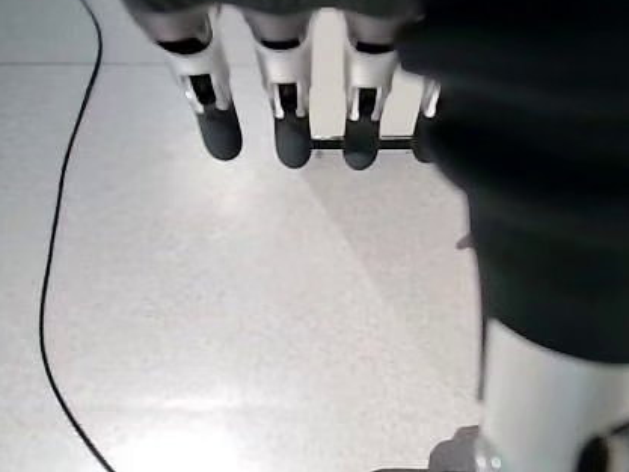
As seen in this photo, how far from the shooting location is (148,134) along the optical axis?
679 millimetres

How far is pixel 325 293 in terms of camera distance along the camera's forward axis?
0.54m

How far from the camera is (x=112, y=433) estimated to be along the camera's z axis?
1.612 feet

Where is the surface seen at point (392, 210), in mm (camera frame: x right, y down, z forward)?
(97, -30, 577)

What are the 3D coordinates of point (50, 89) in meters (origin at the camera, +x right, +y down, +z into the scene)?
(-0.382, -0.205, 0.736)

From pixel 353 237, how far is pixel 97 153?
0.38 meters

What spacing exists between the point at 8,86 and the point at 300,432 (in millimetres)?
665

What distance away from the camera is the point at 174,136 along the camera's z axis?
0.67 meters

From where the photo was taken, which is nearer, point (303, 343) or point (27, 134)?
point (303, 343)

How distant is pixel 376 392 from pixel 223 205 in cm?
30.6

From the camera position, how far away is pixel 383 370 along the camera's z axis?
483 mm

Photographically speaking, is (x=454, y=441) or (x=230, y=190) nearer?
(x=454, y=441)

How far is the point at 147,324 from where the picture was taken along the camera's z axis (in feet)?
1.79

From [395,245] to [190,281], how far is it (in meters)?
0.25

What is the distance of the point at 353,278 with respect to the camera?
0.54 meters

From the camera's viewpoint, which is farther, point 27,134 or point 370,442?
point 27,134

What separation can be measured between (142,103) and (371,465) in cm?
57.7

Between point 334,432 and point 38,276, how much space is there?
16.46 inches

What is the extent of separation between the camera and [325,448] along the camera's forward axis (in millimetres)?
453

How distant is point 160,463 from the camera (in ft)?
1.53

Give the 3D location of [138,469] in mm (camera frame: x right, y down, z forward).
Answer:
(-190, 251, 468)
